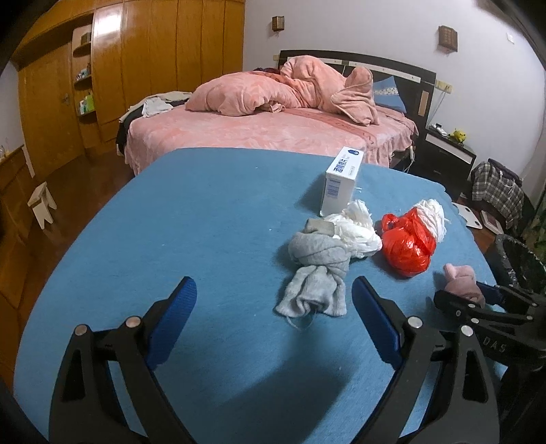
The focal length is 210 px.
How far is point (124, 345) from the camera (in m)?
0.05
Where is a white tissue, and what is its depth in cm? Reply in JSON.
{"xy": [353, 224], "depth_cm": 18.1}
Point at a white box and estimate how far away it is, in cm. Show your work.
Pixel: (342, 173)
Edge pixels: (325, 179), (354, 187)
Size in pixels = sqrt((354 - 325)^2 + (187 - 179)^2) = 30 px
Real size: about 3.0 cm
Distance = focal length * real size / size in pixels = 210 * 3.0 / 30 = 21.0 cm
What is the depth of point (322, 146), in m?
0.58
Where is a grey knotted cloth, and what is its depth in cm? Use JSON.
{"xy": [317, 286], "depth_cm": 13.8}
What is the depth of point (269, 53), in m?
2.27
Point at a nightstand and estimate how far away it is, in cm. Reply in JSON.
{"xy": [444, 161], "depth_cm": 123.7}
